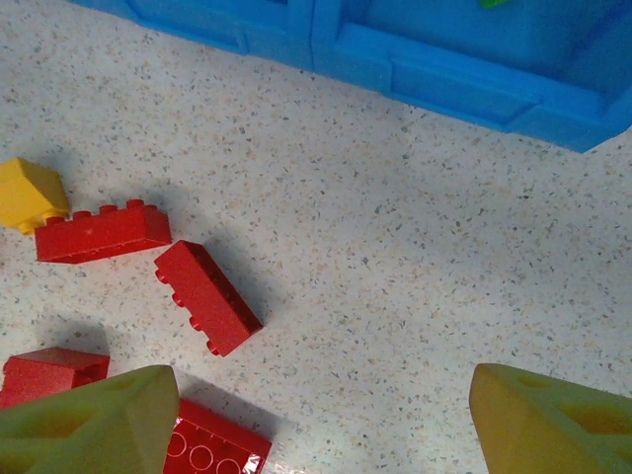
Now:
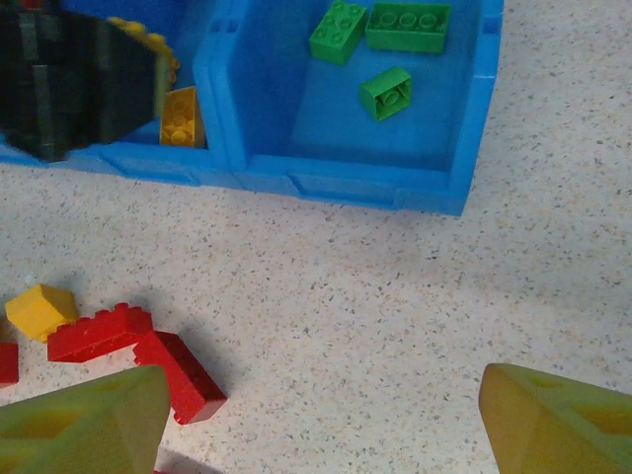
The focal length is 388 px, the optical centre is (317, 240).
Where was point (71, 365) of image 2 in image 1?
[63, 266]
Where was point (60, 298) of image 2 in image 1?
[44, 180]
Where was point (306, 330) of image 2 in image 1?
[365, 260]
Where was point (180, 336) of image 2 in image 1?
[206, 247]
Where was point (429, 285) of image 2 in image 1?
[515, 228]
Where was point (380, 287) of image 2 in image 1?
[458, 223]
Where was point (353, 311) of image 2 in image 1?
[423, 246]
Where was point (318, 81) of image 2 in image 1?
out of view
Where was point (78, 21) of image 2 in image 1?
out of view
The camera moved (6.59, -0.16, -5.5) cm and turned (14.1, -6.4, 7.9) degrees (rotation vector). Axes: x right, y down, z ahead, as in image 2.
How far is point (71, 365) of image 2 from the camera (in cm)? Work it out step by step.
Match in image 1: (63, 266)
Lens distortion: small
Corrected for the turn = (63, 266) rotated by (-14.1, 6.4, -7.9) degrees = (121, 393)
Shift in x = 121 - 71 = 50 px
Pixels from centre = 121 - 317 = -196 px
Depth = (focal length × move right - pixels from centre × move ahead) / shift = (388 × 6.59 - (-196) × (-5.5)) / 50 = (2556.92 - 1078) / 50 = 1478.92 / 50 = 29.6 cm
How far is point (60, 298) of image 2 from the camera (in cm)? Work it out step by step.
Match in image 1: (44, 180)
Lens distortion: small
Corrected for the turn = (44, 180) rotated by (-14.1, 6.4, -7.9) degrees = (105, 309)
Shift in x = 105 - 60 = 45 px
Pixels from centre = 105 - 317 = -212 px
Depth = (focal length × move right - pixels from centre × move ahead) / shift = (388 × 6.59 - (-212) × (-5.5)) / 45 = (2556.92 - 1166) / 45 = 1390.92 / 45 = 30.9 cm
